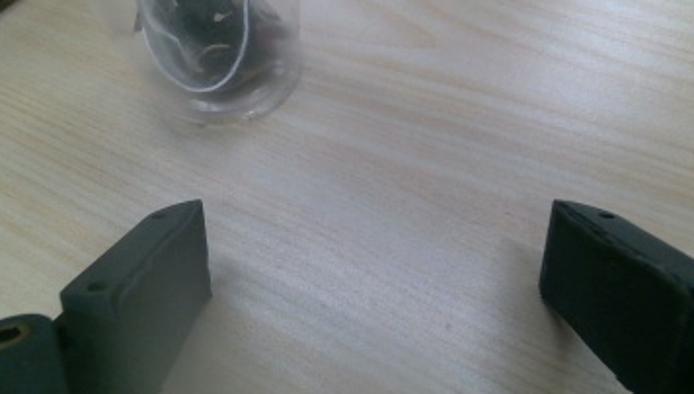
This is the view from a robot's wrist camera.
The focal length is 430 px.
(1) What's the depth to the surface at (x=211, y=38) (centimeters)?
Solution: ~11 cm
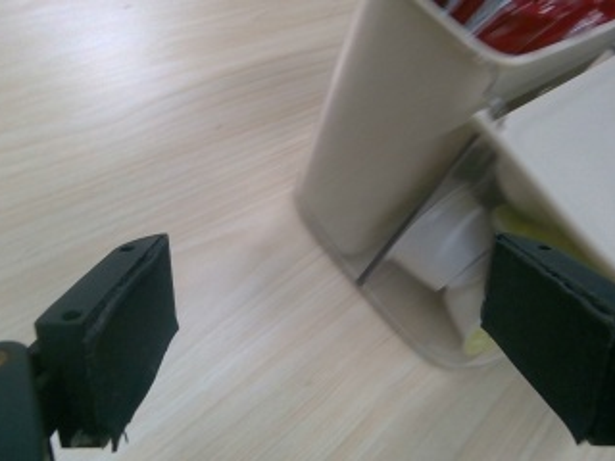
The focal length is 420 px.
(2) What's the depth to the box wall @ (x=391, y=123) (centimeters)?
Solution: ~16 cm
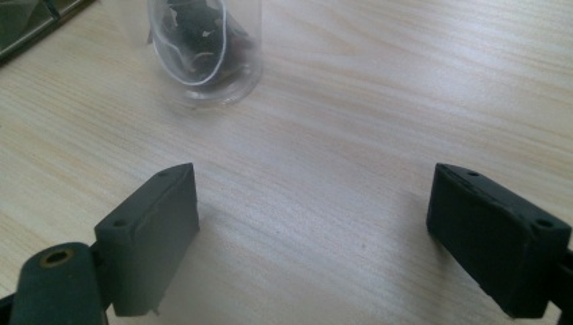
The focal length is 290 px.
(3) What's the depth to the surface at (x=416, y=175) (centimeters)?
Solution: ~12 cm
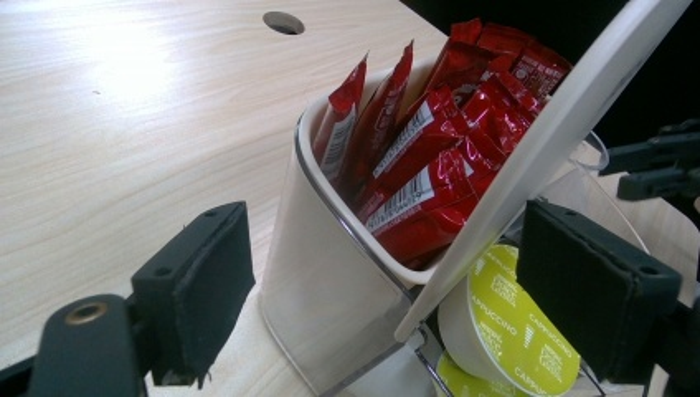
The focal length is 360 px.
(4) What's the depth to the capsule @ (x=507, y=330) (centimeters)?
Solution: ~12 cm
